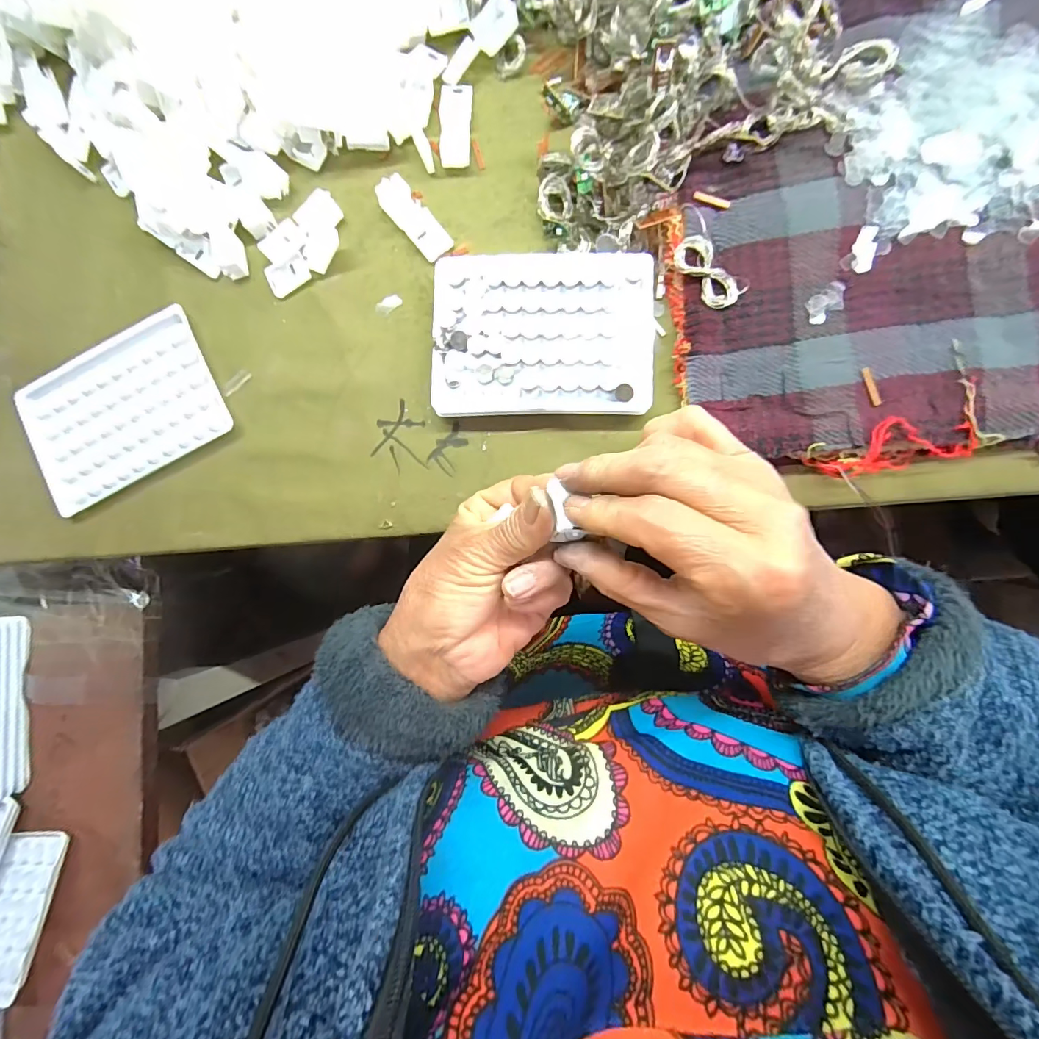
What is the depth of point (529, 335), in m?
0.274
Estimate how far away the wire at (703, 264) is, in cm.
26.9
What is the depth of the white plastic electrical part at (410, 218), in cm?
29.8
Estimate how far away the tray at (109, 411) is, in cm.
30.1
